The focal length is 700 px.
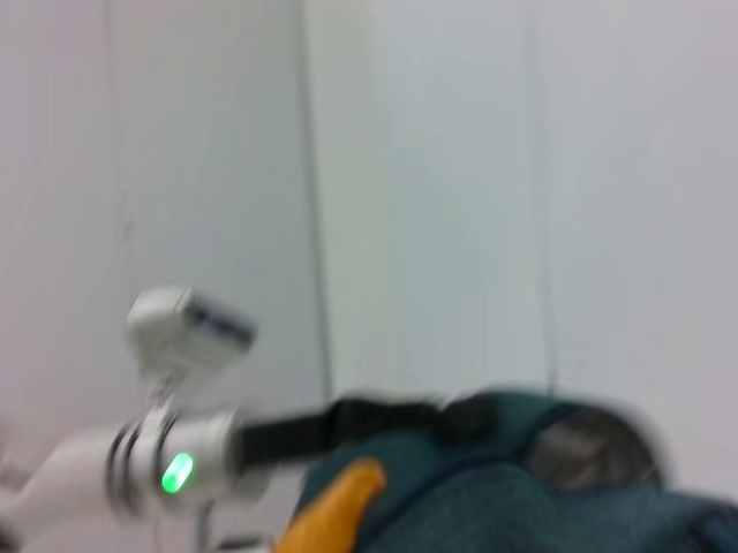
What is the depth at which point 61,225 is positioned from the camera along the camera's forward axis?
127.3 centimetres

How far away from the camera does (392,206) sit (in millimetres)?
1022

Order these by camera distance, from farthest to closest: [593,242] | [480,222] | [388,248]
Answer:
[388,248] > [480,222] > [593,242]

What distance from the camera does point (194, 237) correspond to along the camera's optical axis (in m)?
1.32

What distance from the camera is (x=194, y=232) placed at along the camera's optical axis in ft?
4.32

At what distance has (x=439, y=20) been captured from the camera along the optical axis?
81.9 cm

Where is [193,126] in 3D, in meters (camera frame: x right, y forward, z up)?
(-0.337, 1.291, 0.282)

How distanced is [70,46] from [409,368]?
82.5cm

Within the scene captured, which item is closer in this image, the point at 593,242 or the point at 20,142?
the point at 593,242

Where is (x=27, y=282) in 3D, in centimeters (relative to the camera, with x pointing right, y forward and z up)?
(-63.1, 127.3, -0.7)

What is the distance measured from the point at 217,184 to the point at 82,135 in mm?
248

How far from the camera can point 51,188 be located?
1264 mm

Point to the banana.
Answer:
[336,512]

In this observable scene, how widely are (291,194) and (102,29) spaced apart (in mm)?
435

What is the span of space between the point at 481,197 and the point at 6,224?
907mm

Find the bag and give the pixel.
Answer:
(519,490)

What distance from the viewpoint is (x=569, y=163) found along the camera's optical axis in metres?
0.65

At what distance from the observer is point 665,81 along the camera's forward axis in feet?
1.74

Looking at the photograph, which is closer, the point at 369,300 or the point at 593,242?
the point at 593,242
